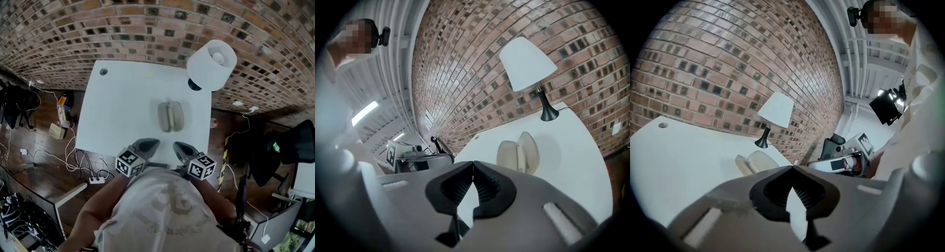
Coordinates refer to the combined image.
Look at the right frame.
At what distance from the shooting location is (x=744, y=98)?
40.8 centimetres

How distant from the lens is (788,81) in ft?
1.844

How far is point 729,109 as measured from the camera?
370 millimetres

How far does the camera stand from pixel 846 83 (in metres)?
1.665

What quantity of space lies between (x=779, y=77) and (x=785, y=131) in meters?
0.507

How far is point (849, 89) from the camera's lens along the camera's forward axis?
182.4 cm

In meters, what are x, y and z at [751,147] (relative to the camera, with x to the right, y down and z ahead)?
(-0.228, 0.125, 0.419)

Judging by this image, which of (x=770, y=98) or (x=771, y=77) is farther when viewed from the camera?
(x=771, y=77)

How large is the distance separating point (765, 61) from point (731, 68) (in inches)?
8.60

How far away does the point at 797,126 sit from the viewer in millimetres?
863

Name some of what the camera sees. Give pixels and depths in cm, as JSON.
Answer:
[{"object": "case", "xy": [755, 162], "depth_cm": 28.5}]

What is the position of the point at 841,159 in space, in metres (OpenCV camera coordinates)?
(0.113, 0.070, 0.132)

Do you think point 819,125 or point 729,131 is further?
point 819,125

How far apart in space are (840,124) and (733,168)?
3.041 m

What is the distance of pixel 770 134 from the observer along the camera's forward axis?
648 mm

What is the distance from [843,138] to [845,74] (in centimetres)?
160.1

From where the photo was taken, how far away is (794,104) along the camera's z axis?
0.708 metres

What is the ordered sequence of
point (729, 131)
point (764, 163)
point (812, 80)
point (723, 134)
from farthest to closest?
point (812, 80)
point (729, 131)
point (723, 134)
point (764, 163)
